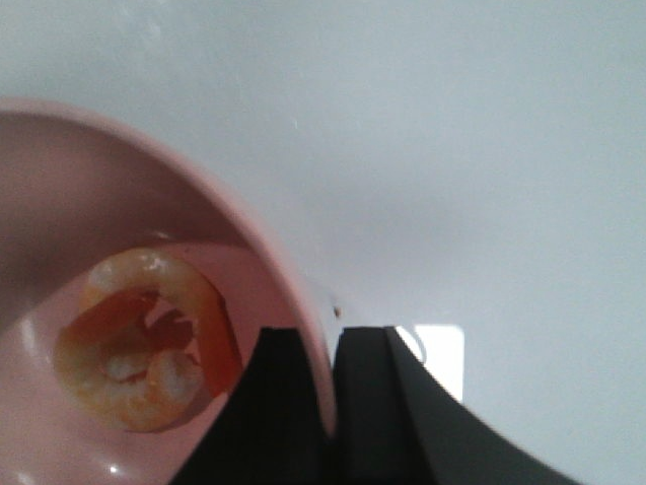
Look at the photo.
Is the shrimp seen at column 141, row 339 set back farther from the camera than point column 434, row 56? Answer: no
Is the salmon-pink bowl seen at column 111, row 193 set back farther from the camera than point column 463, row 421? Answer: yes
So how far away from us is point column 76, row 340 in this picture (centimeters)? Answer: about 16.0 centimeters
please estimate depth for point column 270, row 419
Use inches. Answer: about 3.1 inches
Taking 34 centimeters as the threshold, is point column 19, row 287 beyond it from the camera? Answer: no
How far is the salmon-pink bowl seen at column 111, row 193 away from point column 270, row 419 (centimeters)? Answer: about 9.6 centimeters
